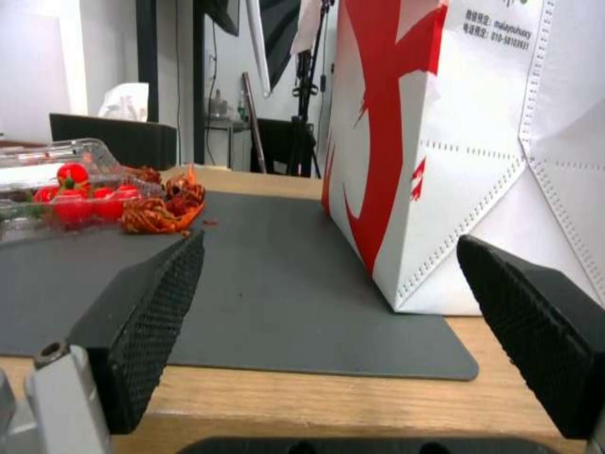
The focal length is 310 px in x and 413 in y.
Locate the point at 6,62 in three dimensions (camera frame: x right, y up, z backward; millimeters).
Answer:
(-662, 273, -673)

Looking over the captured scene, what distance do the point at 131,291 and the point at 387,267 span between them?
190 millimetres

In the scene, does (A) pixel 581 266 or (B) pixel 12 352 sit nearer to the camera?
(B) pixel 12 352

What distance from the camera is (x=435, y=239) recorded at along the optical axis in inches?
8.66

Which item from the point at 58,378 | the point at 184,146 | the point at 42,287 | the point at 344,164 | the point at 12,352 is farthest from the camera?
the point at 184,146

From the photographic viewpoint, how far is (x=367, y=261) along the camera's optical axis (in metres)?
0.273

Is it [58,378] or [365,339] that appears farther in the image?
[365,339]

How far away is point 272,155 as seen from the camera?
9.077ft

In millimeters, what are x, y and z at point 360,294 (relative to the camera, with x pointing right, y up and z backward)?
(46, -42, -247)

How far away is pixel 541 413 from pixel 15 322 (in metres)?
0.305

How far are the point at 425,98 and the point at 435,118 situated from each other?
0.043 feet

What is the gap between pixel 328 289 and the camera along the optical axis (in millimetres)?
252

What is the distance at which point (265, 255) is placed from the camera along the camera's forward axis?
0.307 metres

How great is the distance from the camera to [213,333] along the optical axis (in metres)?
0.188

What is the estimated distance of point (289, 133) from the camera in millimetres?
2709

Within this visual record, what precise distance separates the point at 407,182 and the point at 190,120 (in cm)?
128.6

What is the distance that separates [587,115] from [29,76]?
965 millimetres

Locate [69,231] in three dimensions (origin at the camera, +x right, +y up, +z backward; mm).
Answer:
(-240, -4, -309)

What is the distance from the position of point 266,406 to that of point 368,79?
219 millimetres

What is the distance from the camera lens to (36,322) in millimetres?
189

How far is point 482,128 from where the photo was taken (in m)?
0.214

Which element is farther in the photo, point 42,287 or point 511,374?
point 42,287

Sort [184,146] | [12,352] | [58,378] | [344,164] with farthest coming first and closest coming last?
[184,146] → [344,164] → [12,352] → [58,378]
